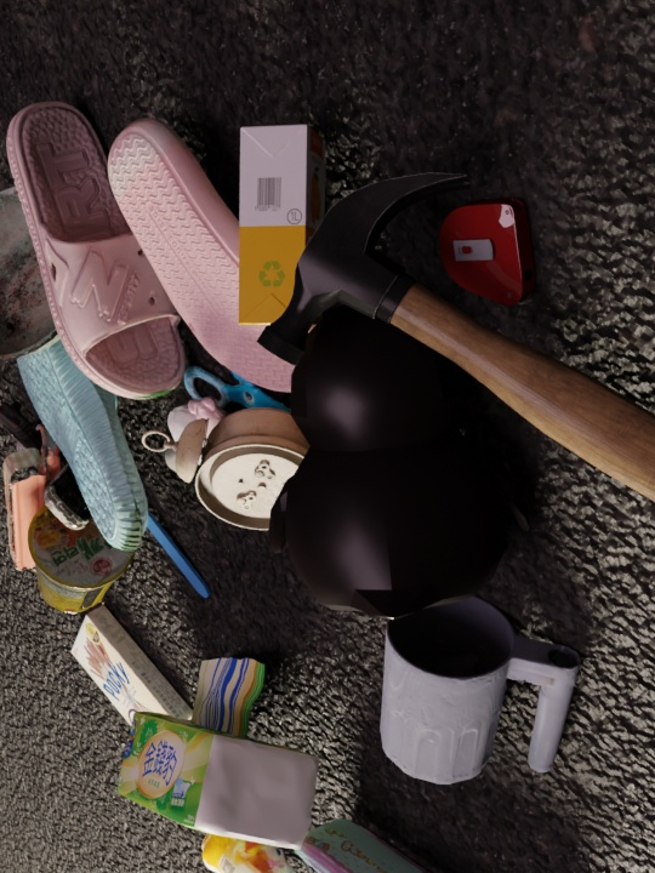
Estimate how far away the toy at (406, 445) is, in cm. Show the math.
Edges: (382, 322), (384, 618)
Real size parallel to the image plane ~ 17.8 cm
Size in the image = sqrt((384 - 382)**2 + (618 - 322)**2) = 296 px
Focal length ~ 1110 px
Depth = focal length * real size / size in the image = 1110 * 17.8 / 296 = 66.8 cm
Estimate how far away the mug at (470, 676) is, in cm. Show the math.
Edges: (381, 683), (575, 683)
Real size parallel to the image plane ~ 13.0 cm
Size in the image = 575 - 381 = 194 px
Depth = focal length * real size / size in the image = 1110 * 13.0 / 194 = 74.4 cm
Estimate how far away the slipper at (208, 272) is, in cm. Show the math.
Edges: (132, 122), (284, 392)
Real size parallel to the image plane ~ 21.5 cm
Size in the image = sqrt((284 - 132)**2 + (392 - 122)**2) = 310 px
Depth = focal length * real size / size in the image = 1110 * 21.5 / 310 = 77.0 cm
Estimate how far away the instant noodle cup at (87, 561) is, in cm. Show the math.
Edges: (32, 520), (116, 580)
Real size parallel to the image plane ~ 9.9 cm
Size in the image = sqrt((116 - 32)**2 + (580 - 520)**2) = 103 px
Depth = focal length * real size / size in the image = 1110 * 9.9 / 103 = 106.7 cm
